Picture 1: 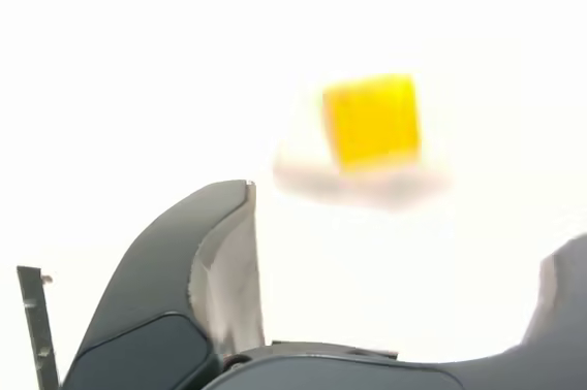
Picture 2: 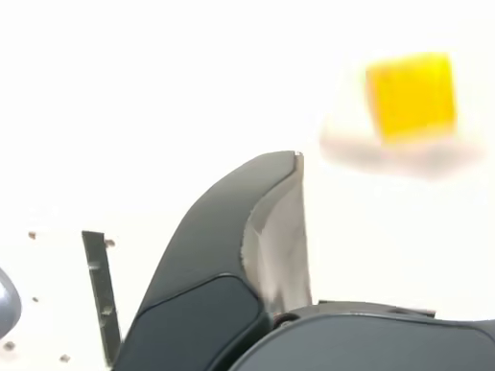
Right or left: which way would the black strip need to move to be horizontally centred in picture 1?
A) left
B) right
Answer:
B
